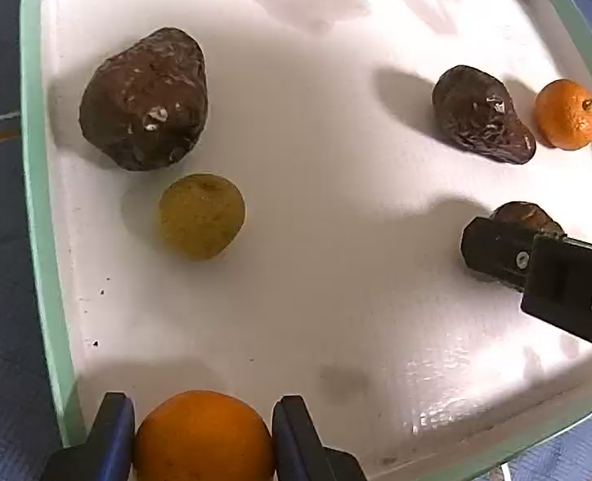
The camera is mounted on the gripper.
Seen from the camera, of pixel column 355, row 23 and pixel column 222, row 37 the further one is pixel column 355, row 23.
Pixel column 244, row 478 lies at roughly 4.2 in from the camera.
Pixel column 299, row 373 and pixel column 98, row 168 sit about 3.6 in from each other.
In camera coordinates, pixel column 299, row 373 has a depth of 6.0 in.
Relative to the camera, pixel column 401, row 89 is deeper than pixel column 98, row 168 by 2.2 in.
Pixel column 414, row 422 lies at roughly 6.4 in from the camera.
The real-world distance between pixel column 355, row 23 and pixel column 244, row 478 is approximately 7.4 in.
